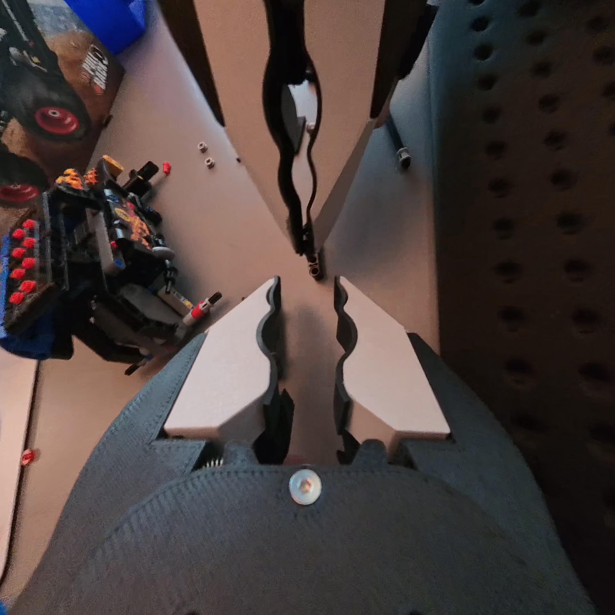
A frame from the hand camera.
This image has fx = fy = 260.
Operator: Report the depth value at point column 577, row 78.
Robot: 12.5 cm
Operator: What's the distance from my viewpoint to point column 214, row 151?
Robot: 23.2 cm
Operator: What's the distance from my viewpoint to point column 588, row 73?
Robot: 12.3 cm
Operator: What's the range from the camera to point column 26, row 178?
Robot: 25.4 cm
Operator: Please give distance of point column 366, row 92 from point column 12, row 222.
Robot: 34.5 cm
